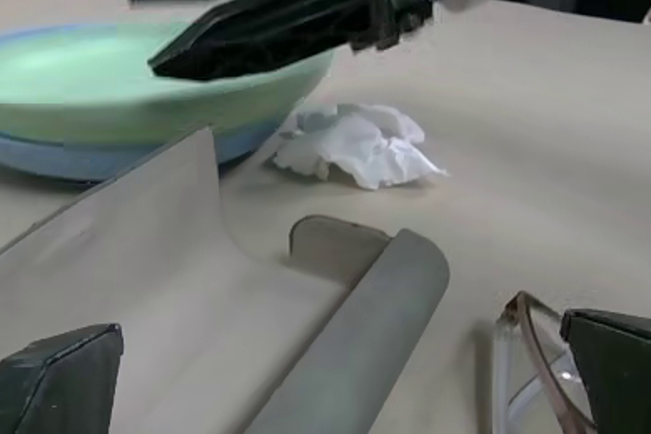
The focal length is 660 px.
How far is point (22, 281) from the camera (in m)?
0.16
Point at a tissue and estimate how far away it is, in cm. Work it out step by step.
Position in the image: (364, 139)
Endpoints: (283, 143), (418, 149)
Apparent size = sqrt((418 - 283)^2 + (149 - 143)^2) = 135 px
Physical size ≈ 6.2 cm
Distance = focal length * physical size / apparent size = 660 * 6.2 / 135 = 30.3 cm
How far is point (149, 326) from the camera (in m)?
0.21
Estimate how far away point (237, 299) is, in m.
0.23
